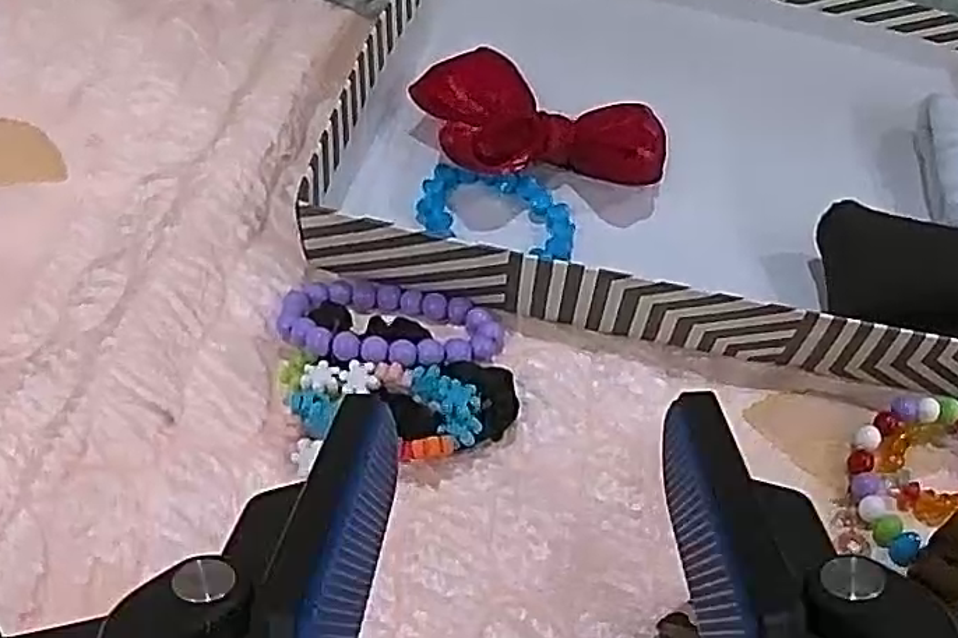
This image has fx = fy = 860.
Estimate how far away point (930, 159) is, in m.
0.371
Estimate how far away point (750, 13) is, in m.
0.445
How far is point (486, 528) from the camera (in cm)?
24.6
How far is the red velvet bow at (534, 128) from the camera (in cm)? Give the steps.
True size ≈ 11.0 cm
Endpoints: (412, 85), (661, 174)
Apparent size = √((661 - 412)² + (174 - 85)²) = 264 px
Depth = focal length · true size / apparent size = 860 · 11.0 / 264 = 35.8 cm
